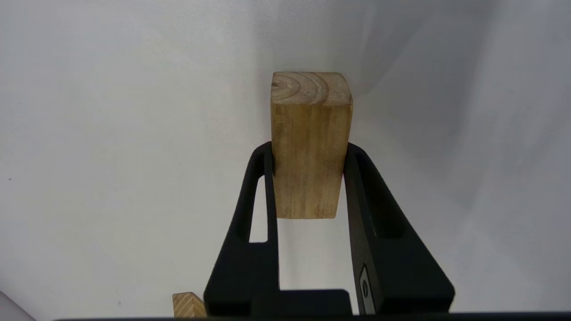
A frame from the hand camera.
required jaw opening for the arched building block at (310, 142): 28 millimetres
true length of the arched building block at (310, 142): 64 millimetres
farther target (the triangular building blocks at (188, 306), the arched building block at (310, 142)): the triangular building blocks
